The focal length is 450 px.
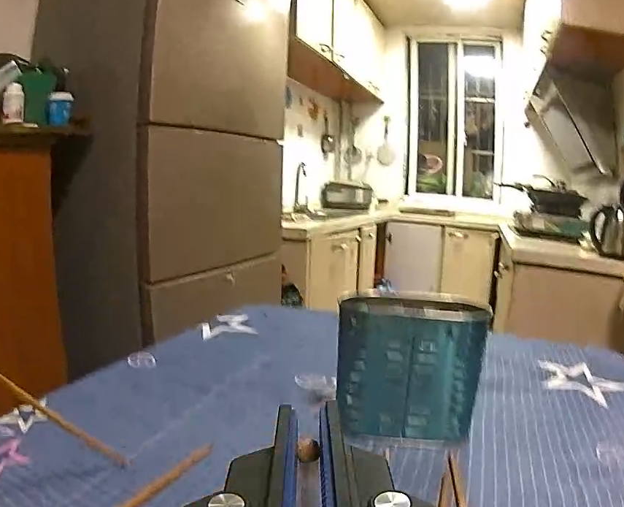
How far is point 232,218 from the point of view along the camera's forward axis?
3.848ft

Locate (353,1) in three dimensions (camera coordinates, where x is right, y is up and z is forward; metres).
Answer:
(0.270, 1.632, 2.568)

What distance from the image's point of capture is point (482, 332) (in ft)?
1.341

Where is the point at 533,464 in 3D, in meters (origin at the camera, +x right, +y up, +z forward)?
(0.221, -0.202, 0.370)

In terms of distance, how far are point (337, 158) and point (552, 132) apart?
1701 mm

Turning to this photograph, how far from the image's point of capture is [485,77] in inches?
128.69

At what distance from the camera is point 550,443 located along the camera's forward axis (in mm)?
405

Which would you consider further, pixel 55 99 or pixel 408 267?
pixel 408 267

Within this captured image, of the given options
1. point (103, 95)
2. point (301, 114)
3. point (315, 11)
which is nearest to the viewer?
point (103, 95)

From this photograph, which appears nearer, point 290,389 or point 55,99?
point 290,389

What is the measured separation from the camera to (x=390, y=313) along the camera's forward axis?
411 mm

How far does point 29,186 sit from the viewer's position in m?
0.870

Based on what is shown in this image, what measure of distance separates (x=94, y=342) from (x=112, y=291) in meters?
0.174

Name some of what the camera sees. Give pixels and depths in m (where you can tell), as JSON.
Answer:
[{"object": "teal slotted utensil holder", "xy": [413, 370], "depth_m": 0.413}, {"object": "chopstick", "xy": [307, 448]}]

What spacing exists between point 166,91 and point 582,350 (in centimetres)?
98.2

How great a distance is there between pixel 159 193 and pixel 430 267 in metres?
2.410

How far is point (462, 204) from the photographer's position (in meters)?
3.394

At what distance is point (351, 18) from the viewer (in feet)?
8.369
